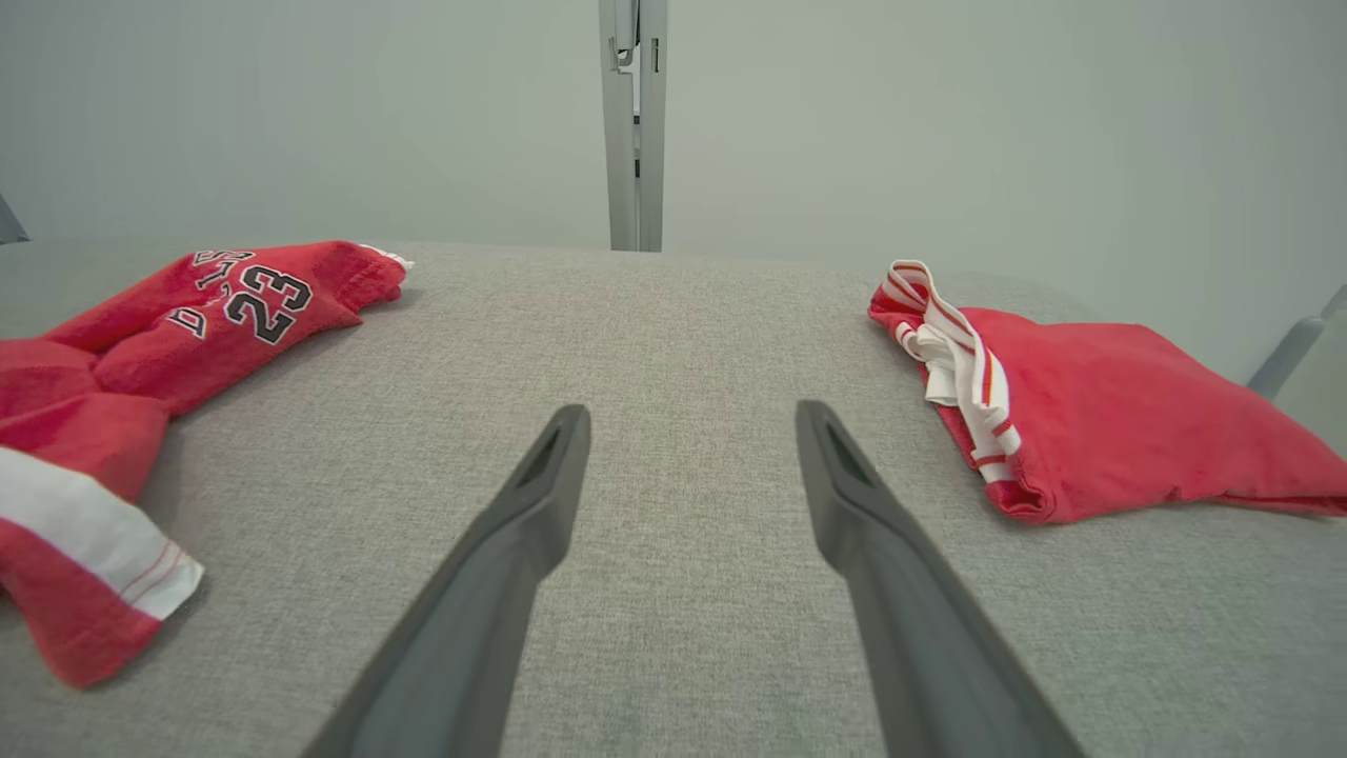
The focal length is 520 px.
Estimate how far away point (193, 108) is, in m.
0.667
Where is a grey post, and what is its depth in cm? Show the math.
Pixel: (636, 126)
Opposite edges: (605, 125), (663, 125)
Span in pixels = 663 - 605 = 58 px
Real span ~ 7.3 cm
Distance from the camera = focal length * real span / span in pixels = 520 * 7.3 / 58 = 65.4 cm
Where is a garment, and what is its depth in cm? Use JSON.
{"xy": [158, 336], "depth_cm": 22.3}
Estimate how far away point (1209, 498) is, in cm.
22.9
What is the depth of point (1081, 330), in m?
0.314
